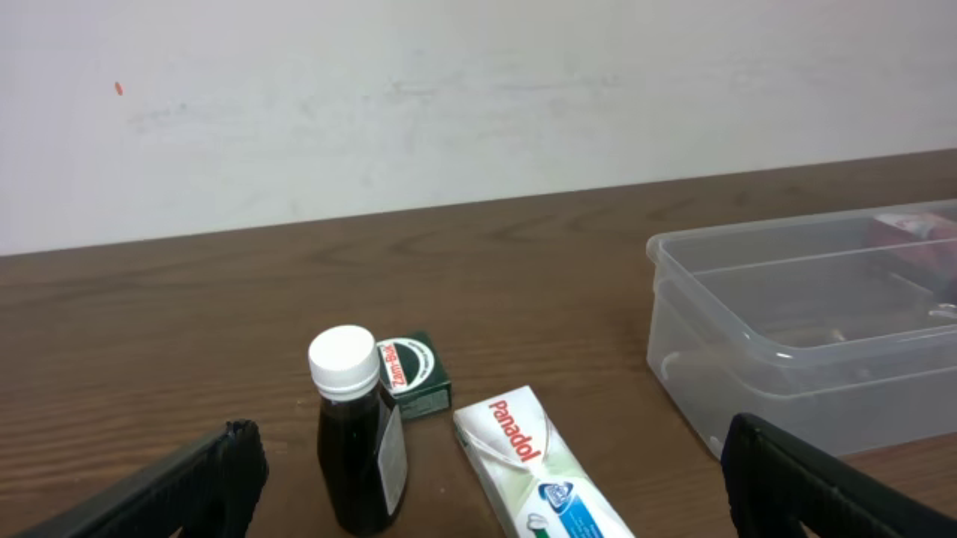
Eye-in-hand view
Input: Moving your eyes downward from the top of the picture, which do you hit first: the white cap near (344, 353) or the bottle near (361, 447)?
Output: the white cap
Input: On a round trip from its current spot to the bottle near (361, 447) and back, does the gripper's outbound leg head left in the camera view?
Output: yes
